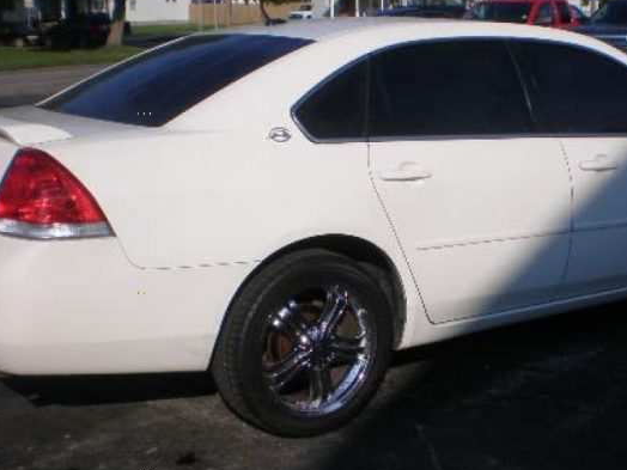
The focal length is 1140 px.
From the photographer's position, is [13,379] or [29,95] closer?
[13,379]

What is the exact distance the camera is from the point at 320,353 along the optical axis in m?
4.58

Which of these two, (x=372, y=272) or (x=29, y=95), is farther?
(x=29, y=95)

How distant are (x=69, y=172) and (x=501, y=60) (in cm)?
213

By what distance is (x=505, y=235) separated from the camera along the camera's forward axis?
491cm

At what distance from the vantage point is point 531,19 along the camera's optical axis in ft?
85.4

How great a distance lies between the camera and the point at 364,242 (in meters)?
4.55

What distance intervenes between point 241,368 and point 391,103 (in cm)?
129

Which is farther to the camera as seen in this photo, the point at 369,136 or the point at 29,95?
the point at 29,95

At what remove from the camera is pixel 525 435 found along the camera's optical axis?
14.9 feet

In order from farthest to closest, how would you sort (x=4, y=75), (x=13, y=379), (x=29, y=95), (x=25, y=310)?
1. (x=4, y=75)
2. (x=29, y=95)
3. (x=13, y=379)
4. (x=25, y=310)

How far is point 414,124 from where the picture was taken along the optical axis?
15.7ft

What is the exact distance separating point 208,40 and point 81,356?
1818 mm

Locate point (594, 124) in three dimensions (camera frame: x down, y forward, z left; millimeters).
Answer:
(-522, 5335, -1329)

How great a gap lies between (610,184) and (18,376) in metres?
2.80

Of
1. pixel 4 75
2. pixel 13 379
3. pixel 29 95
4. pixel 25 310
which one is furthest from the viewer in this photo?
pixel 4 75

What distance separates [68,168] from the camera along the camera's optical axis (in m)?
4.04

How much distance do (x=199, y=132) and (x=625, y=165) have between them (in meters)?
2.19

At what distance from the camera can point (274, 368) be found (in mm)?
4489

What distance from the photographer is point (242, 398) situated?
4379 millimetres

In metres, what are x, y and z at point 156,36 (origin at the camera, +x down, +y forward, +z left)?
(-11.66, 67.46, 9.22)

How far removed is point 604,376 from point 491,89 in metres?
1.45

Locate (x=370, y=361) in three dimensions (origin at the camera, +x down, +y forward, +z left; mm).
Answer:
(520, 4664, -233)
